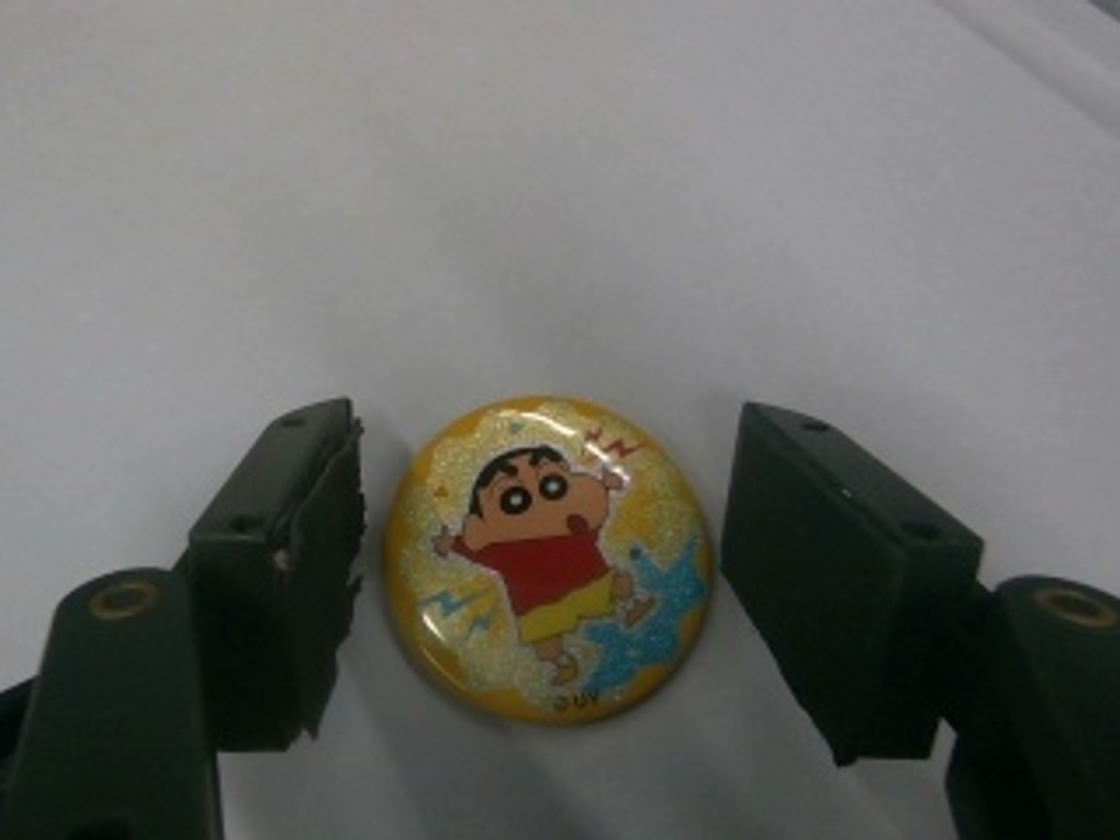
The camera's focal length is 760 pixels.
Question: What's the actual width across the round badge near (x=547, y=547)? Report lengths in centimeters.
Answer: About 4.4 cm

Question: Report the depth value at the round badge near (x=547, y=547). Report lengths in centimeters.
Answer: About 10.2 cm

